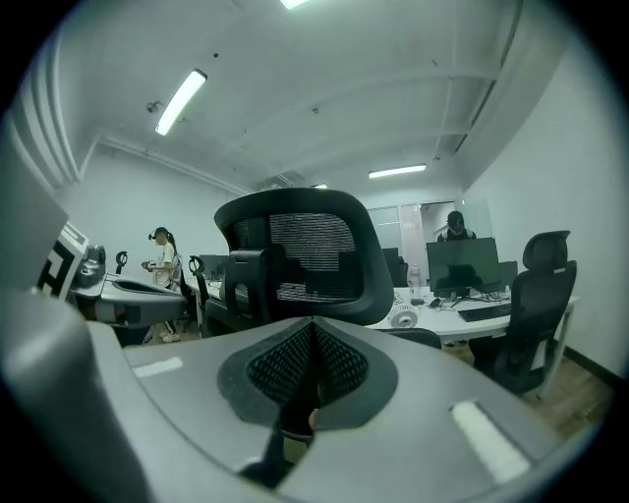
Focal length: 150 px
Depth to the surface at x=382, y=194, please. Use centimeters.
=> Estimated at 332.2 cm.
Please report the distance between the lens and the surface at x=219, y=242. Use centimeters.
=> Its depth is about 300.2 cm.
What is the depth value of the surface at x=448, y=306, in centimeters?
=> Maybe 78.2 cm.
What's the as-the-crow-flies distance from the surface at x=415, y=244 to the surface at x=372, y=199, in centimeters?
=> I'd say 143.9 cm.
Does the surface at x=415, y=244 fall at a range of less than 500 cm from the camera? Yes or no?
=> yes
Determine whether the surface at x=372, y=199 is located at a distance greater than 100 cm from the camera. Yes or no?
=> yes
